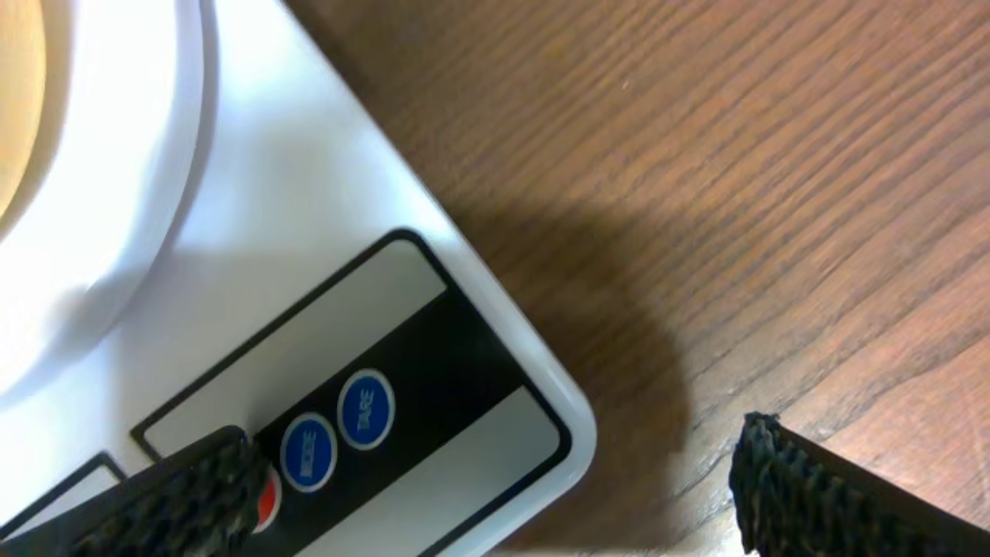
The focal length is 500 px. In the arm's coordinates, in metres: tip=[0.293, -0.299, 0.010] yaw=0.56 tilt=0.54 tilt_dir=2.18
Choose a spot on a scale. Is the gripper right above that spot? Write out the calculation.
Scale: pixel (463, 356)
Where the gripper would land: (493, 453)
Gap right in the picture ≈ -0.006 m
Gap up in the picture ≈ 0.018 m
Picture right, in the arm's axes = (cos(yaw), sin(yaw)) = (cos(0.56), sin(0.56)) = (0.847, 0.531)
Picture up, in the arm's axes = (-sin(yaw), cos(yaw)) = (-0.531, 0.847)
Move = gap right × picture right + gap up × picture up = -0.006 × (0.847, 0.531) + 0.018 × (-0.531, 0.847) = (-0.015, 0.012) m
New position = tip + move = (0.293, -0.299) + (-0.015, 0.012) = (0.278, -0.287) m
Distance to move = √((-0.015)² + 0.012²) = 0.019 m
Lined up (within 0.02 m)? 0.019 < 0.02, so yes
